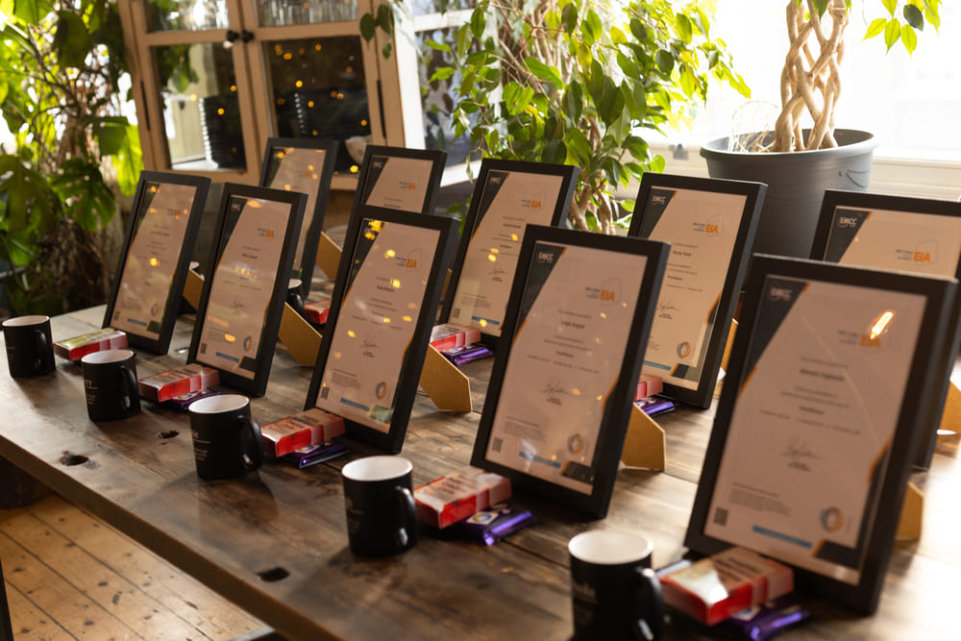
The span of the framed certificate at pixel (569, 363) along its longest direction is 0.30 m.
End to end, the certificate document at pixel (814, 423) spans about 0.28 m.
The real width of the black ceramic mug at pixel (380, 505) is roughly 0.07 m.
The overall length of the grey plant pot works out to 0.28 m.
The real-world length of the black picture frame at pixel (618, 389) comes to approximately 0.30 m.
Looking at the certificate document at pixel (814, 423) and the grey plant pot, the one further back is the grey plant pot.
Looking through the camera, the framed certificate at pixel (569, 363) is about 1.64 m away.
